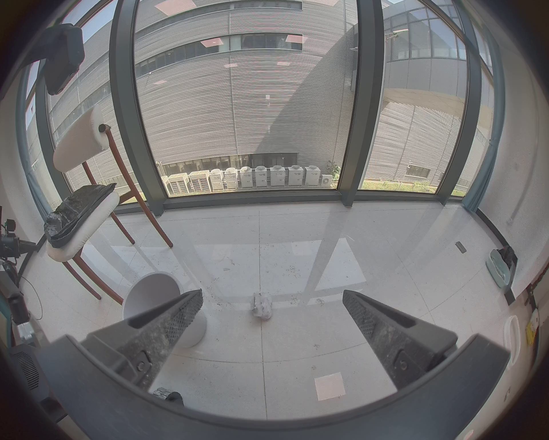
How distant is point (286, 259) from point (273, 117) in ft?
2.713

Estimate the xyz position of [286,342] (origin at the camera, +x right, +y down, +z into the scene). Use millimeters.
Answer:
(50, 439, 445)

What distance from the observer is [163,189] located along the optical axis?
1.009 metres

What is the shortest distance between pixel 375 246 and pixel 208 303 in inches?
36.43

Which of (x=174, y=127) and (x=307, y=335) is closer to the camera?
(x=307, y=335)

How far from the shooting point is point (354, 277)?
0.630 meters

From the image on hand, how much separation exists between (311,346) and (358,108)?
4.084ft

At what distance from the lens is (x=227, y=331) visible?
18.52 inches

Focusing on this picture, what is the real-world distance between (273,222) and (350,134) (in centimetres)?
80.1

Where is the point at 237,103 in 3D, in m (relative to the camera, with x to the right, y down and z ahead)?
(-0.209, -0.689, 0.725)

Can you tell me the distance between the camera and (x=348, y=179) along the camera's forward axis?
3.215 ft

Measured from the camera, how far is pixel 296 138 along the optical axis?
35.22 inches

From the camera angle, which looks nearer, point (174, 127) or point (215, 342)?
point (215, 342)

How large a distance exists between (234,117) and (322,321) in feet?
3.739

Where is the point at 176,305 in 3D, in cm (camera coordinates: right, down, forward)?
(-5.1, 4.4, 6.3)

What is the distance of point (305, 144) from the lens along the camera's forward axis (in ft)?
3.019

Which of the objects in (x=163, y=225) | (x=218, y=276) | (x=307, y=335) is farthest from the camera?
(x=163, y=225)

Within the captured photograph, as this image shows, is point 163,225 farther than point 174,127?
Yes

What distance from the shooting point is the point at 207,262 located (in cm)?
70.5

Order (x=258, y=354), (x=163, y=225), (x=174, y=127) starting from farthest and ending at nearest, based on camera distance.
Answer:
(x=163, y=225) > (x=174, y=127) > (x=258, y=354)

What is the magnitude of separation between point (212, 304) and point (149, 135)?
1.132 metres

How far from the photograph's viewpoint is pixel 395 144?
89.6 cm

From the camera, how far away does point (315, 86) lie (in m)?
0.682
